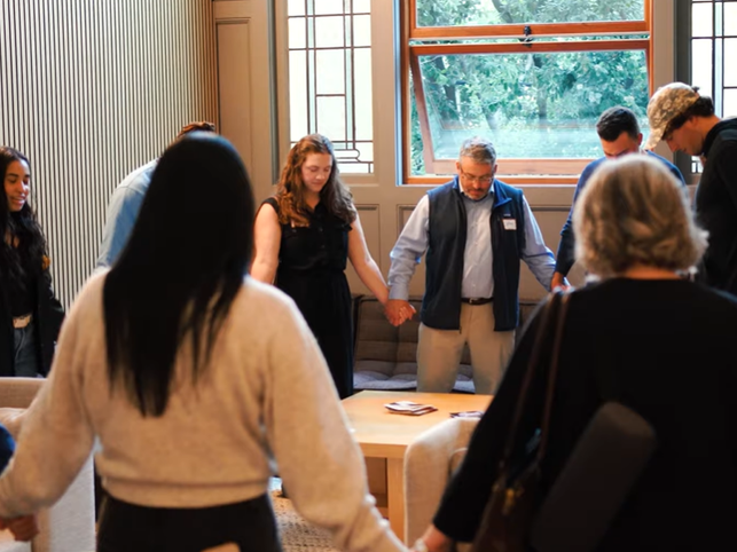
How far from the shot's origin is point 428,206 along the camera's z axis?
557cm

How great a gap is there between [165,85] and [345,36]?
3.98 ft

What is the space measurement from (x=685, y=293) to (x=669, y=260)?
0.20 ft

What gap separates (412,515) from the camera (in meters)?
2.90

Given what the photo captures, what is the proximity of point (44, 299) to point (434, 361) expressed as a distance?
1.78 meters

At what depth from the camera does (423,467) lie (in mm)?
2858

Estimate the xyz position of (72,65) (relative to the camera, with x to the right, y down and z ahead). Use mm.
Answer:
(-1565, -1114, 6236)

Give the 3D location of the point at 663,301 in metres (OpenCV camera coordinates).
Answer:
(0.47, 0.04, 1.84)

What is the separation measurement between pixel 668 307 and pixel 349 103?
5.89m

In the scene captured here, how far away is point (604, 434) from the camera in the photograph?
1758 millimetres

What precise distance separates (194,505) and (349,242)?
3306 millimetres

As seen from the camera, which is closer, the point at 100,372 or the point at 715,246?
the point at 100,372

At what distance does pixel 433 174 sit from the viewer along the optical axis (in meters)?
7.65

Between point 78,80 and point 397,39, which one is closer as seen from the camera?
point 78,80

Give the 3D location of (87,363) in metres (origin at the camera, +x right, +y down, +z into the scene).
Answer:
(-0.46, 0.14, 1.91)

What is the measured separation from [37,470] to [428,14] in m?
5.95

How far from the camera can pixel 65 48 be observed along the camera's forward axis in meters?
6.17

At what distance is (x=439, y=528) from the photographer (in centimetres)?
201

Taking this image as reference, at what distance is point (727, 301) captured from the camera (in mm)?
1849

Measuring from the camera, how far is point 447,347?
215 inches

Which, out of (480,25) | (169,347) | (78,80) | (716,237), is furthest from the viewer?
(480,25)

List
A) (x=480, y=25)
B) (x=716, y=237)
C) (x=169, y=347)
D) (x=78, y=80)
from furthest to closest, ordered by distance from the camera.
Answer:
(x=480, y=25)
(x=78, y=80)
(x=716, y=237)
(x=169, y=347)
